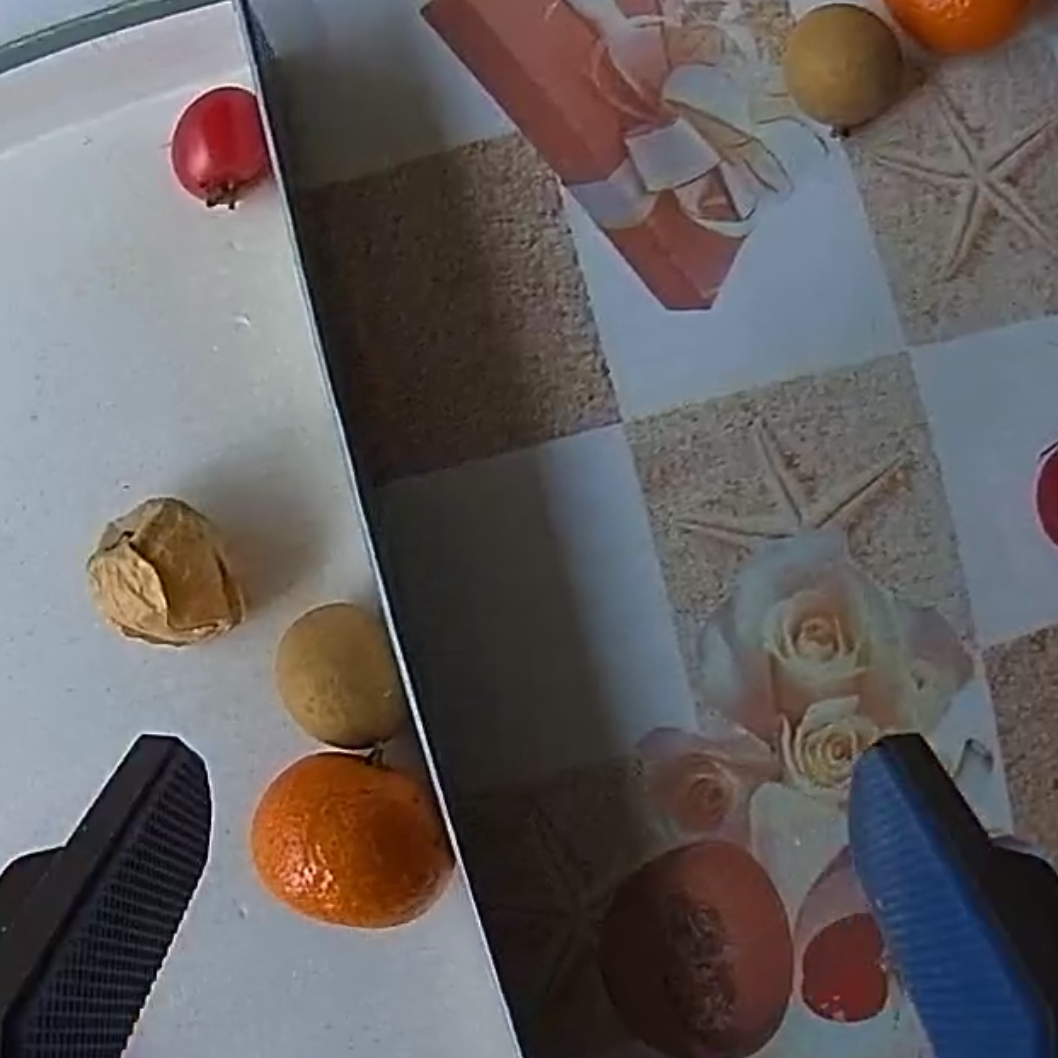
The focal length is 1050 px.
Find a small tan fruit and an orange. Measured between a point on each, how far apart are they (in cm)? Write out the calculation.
Small tan fruit: at (345, 672), depth ~ 18.7 cm
Orange: at (353, 839), depth ~ 17.2 cm
Gap across the image ~ 2.7 cm
Depth gap = 18.7 - 17.2 = 1.5 cm
Total distance = sqrt(gap across the image**2 + depth gap**2) = sqrt(2.7**2 + 1.5**2) = 3.1 cm
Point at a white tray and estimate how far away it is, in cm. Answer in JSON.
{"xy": [367, 511], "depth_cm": 17.9}
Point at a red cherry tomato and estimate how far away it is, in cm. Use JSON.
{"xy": [215, 142], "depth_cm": 19.8}
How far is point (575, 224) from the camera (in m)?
0.215
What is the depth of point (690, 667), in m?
0.210
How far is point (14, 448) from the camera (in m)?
0.212
